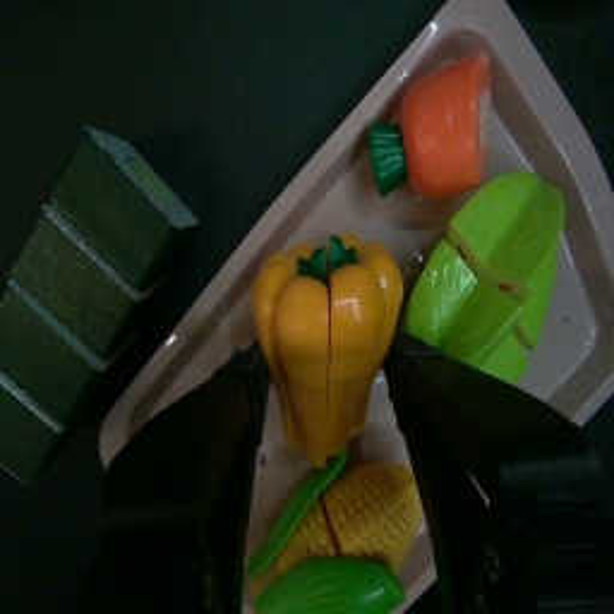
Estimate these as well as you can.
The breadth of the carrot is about 2.7 cm.
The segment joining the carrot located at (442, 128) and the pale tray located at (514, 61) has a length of 4.6 cm.
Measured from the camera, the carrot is 11.9 cm away.
